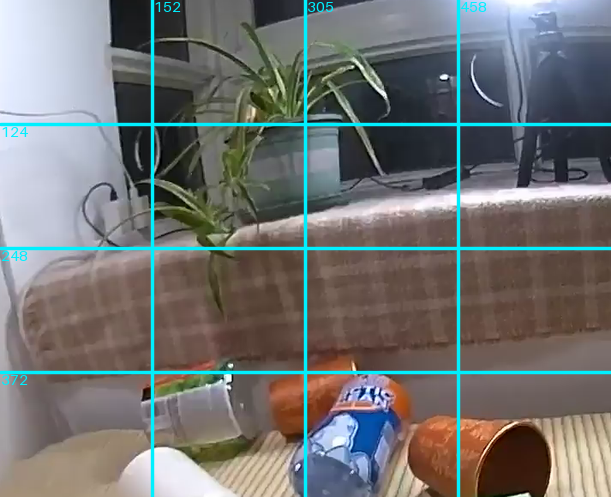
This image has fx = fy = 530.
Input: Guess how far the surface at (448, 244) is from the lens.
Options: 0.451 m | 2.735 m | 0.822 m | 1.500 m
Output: 0.451 m
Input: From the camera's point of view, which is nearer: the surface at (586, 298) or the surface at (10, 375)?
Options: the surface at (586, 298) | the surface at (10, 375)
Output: the surface at (586, 298)
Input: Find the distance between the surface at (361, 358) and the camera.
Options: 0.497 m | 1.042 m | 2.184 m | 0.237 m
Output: 0.497 m
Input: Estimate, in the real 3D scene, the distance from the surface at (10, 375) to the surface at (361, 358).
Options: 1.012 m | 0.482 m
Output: 0.482 m
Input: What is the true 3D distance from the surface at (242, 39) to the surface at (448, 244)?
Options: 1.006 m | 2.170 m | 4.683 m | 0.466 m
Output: 1.006 m
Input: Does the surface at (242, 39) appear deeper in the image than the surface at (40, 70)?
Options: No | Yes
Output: Yes
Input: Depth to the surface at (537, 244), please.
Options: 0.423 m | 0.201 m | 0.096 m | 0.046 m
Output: 0.423 m
